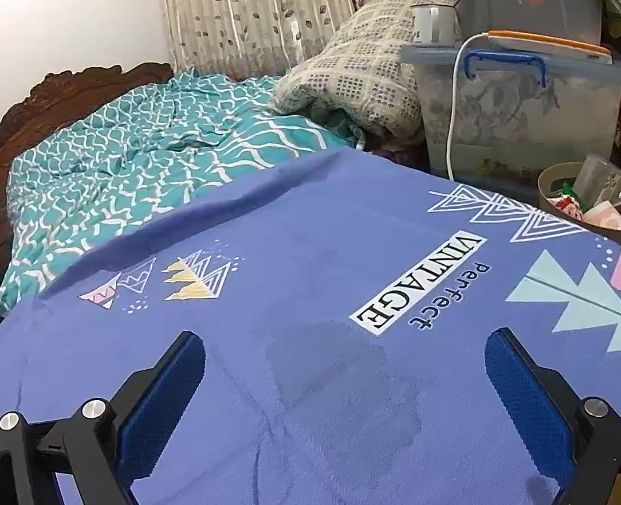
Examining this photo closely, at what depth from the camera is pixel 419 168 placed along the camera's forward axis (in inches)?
30.71

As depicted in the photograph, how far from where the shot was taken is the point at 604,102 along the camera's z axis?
401 millimetres

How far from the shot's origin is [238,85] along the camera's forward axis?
1660 mm

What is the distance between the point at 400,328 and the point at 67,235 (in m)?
0.799

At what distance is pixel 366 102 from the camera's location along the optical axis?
0.699 meters

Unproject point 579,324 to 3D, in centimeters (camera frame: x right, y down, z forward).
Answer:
(21.8, 6.2, 22.3)

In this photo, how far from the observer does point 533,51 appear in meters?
0.430

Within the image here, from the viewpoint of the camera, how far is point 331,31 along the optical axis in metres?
1.348

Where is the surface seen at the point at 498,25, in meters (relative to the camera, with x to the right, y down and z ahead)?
(0.350, -0.437, 0.498)

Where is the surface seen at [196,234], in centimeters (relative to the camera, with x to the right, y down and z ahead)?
(-18.5, -2.8, 54.9)

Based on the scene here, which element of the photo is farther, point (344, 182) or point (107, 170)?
point (107, 170)

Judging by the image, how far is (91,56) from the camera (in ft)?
5.546

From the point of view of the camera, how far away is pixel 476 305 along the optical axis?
0.277 metres

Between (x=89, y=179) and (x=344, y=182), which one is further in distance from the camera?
(x=89, y=179)

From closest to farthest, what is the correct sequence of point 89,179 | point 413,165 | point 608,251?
point 608,251 < point 413,165 < point 89,179

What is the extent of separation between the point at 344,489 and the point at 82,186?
1.314m

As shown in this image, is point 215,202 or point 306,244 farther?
point 215,202

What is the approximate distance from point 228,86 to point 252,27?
36.0cm

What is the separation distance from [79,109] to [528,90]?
89.29 inches

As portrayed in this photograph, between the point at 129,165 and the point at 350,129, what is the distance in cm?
77.5

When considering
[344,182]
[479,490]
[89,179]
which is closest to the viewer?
[479,490]

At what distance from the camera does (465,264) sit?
1.063 ft

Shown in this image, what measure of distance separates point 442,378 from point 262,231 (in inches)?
13.11
